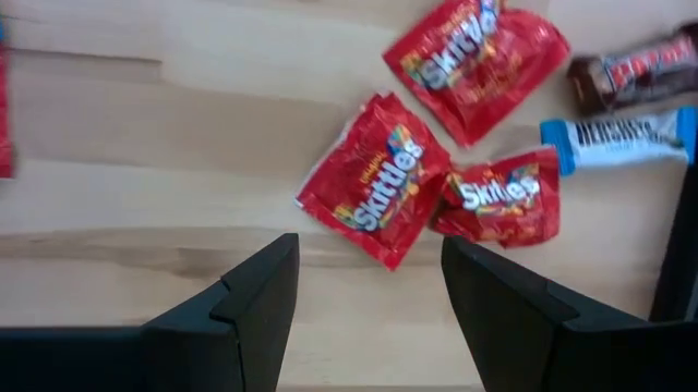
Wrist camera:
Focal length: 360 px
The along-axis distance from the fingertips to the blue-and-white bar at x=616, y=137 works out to 11 centimeters.
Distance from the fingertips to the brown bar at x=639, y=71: 19 centimeters.
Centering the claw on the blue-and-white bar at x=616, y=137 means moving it 15 centimeters to the right and 1 centimeter up.
